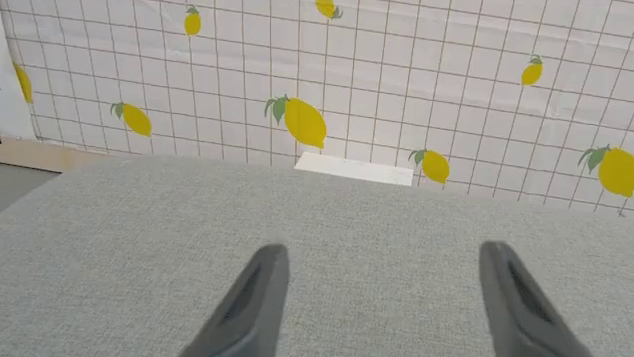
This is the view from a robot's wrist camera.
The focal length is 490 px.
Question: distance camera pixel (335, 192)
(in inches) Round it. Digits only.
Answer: 16

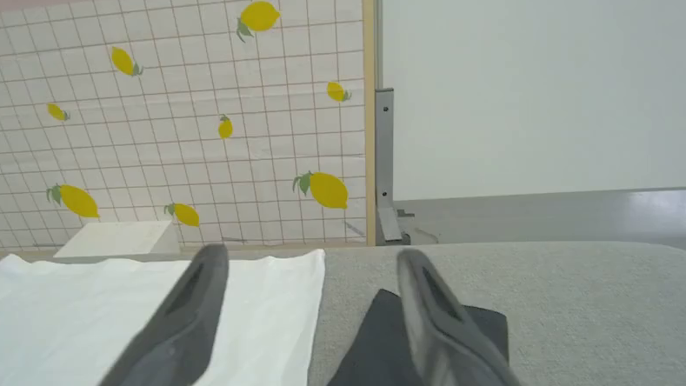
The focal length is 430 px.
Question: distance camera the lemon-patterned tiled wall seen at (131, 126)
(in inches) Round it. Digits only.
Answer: 34

